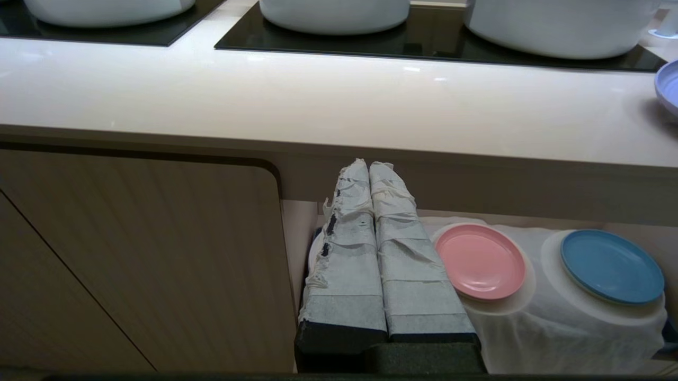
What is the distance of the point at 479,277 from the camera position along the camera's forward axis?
2.550 ft

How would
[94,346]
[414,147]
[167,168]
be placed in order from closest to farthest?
[414,147], [167,168], [94,346]

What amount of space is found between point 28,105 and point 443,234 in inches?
31.25

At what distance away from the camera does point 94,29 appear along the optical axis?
67.3 centimetres

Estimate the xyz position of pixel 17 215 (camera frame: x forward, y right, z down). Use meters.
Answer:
(0.539, -0.496, 0.030)

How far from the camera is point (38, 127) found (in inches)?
16.82

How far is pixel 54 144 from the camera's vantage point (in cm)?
45.6

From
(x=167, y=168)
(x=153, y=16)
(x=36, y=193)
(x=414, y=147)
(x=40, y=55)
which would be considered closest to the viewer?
(x=414, y=147)

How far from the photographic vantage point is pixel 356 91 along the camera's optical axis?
1.700 ft

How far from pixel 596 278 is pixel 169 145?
900mm

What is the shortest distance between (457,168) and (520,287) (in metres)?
0.486

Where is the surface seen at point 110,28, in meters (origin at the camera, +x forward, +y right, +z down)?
(0.683, -0.446, -0.330)

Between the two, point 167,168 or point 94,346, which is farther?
point 94,346

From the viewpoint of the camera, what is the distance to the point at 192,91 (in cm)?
50.3

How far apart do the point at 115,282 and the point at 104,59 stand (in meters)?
0.399

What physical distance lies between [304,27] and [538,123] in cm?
45.1

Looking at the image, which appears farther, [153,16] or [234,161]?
[153,16]

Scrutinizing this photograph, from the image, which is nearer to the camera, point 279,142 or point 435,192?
point 279,142

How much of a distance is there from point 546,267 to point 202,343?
82.4 cm

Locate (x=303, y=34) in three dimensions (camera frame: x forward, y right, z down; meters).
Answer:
(0.695, -0.068, -0.324)

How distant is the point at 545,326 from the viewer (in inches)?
28.66

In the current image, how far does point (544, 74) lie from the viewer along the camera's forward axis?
1.902ft

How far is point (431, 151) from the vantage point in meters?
0.412
